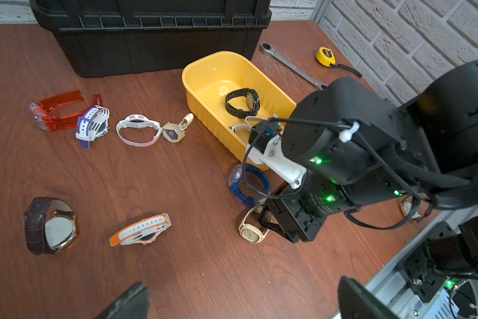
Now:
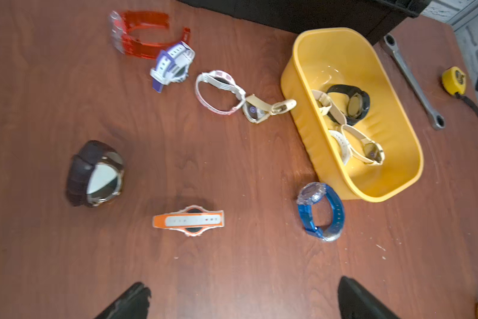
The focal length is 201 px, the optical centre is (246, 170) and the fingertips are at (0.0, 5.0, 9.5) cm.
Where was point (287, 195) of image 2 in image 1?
[221, 184]
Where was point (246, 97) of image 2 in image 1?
[162, 126]
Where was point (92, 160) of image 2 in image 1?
[41, 210]
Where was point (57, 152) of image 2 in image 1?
[13, 224]
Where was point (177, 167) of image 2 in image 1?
[122, 198]
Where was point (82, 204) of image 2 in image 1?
[45, 252]
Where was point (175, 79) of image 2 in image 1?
[99, 134]
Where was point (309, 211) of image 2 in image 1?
[237, 187]
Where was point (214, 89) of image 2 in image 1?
[134, 129]
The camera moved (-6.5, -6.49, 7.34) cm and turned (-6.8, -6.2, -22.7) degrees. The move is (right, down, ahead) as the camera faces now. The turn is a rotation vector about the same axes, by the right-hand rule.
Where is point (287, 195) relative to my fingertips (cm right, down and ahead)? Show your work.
In image 1: (221, 184)
Lens distortion: small
Without the rotation = (221, 184) rotated by (6.8, 6.2, 22.7) degrees = (244, 154)
Shift in x = 244 − 287 = -43 px
Pixels from centre = 244 − 246 = -2 px
Depth = (focal length × move right − pixels from centre × move ahead) / shift = (201 × (-6.5) − (-2) × 7.34) / (-43) = (-1306.5 − (-14.68)) / (-43) = -1291.82 / (-43) = 30.0 cm
Right of the camera ≈ 6.2 cm
Down from the camera ≈ 3.5 cm
Offset = (right, down, depth) − fingertips = (6.2, 3.5, 30.0) − (0.0, 5.0, 9.5) = (6.2, -1.5, 20.5) cm
Between the fingers? no
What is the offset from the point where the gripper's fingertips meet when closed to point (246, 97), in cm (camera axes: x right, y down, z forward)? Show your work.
In image 1: (162, 126)
Lens distortion: small
Without the rotation = (162, 126) rotated by (6.8, 6.2, 22.7) degrees = (211, 77)
Shift in x = 211 − 246 = -35 px
Pixels from centre = 211 − 246 = -35 px
Depth = (focal length × move right − pixels from centre × move ahead) / shift = (201 × (-6.5) − (-35) × 7.34) / (-35) = (-1306.5 − (-256.9)) / (-35) = -1049.6 / (-35) = 30.0 cm
Right of the camera ≈ -0.1 cm
Down from the camera ≈ -10.2 cm
Offset = (right, down, depth) − fingertips = (-0.1, -10.2, 30.0) − (0.0, 5.0, 9.5) = (-0.1, -15.2, 20.5) cm
Between the fingers? no
